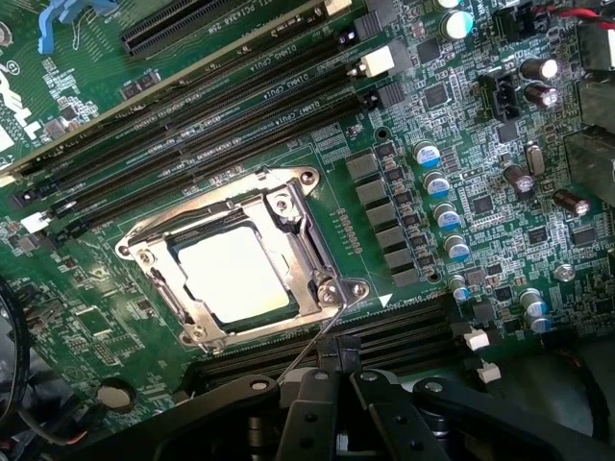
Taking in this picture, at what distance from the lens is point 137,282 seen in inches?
7.29

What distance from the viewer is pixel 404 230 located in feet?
0.51

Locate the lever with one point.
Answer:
[308,350]

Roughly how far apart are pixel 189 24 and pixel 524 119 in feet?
0.39

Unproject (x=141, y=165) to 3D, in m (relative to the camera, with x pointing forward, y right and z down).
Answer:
(0.154, -0.068, -0.028)

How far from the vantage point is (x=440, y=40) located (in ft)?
0.41

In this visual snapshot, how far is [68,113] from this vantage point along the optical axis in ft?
0.49

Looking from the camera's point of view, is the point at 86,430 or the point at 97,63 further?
the point at 86,430

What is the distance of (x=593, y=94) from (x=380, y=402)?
0.374 ft

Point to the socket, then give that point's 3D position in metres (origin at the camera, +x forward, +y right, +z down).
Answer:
[313, 279], at (0.166, 0.003, 0.020)

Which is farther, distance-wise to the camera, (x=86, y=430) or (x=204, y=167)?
(x=86, y=430)

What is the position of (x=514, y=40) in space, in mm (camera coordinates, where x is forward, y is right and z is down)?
(115, 64, -59)

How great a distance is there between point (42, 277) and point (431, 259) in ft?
0.62

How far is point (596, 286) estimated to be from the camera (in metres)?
0.16

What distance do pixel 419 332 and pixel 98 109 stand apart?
0.17 m

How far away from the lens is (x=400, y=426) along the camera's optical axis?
7.9 cm

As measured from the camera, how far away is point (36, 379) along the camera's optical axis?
25.6 cm

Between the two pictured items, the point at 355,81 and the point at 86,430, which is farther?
the point at 86,430

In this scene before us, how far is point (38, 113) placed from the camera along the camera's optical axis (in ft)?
0.49
